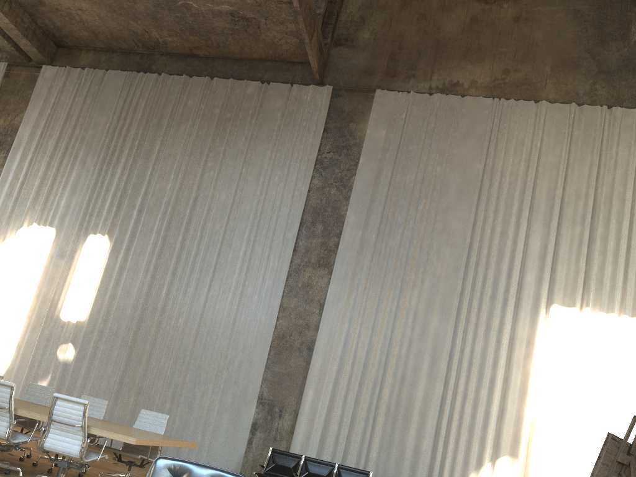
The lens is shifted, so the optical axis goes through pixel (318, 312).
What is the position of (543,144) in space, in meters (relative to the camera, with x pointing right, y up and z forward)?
(4.48, 3.34, 10.85)

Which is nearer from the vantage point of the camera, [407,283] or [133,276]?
[407,283]

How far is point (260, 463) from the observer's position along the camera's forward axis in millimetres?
10441

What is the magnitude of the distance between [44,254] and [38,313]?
4.57 ft

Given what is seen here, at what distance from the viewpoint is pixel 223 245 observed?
11.7 metres

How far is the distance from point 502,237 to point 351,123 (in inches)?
164

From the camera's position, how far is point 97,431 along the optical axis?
5.74m

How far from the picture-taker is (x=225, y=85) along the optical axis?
12694mm

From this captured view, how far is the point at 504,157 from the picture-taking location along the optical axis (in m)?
11.0

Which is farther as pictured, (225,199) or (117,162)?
(117,162)

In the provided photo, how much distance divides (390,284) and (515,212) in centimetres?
281

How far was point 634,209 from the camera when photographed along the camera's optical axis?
10.2 m

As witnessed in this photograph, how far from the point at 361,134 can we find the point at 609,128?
4.93 m

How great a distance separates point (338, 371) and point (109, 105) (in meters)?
8.63

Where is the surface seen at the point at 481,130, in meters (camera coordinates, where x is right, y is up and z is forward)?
(3.36, 3.72, 11.19)

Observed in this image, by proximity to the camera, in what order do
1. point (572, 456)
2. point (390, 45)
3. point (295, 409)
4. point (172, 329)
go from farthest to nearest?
point (390, 45)
point (172, 329)
point (295, 409)
point (572, 456)

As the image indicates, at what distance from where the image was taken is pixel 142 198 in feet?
40.3

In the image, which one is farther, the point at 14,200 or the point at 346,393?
the point at 14,200

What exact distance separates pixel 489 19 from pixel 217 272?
8172 mm

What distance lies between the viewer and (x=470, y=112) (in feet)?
37.2

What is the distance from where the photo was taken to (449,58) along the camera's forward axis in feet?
39.3

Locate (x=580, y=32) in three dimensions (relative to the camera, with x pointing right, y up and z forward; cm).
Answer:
(555, 591, 1154)

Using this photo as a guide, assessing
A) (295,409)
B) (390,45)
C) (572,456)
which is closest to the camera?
(572,456)
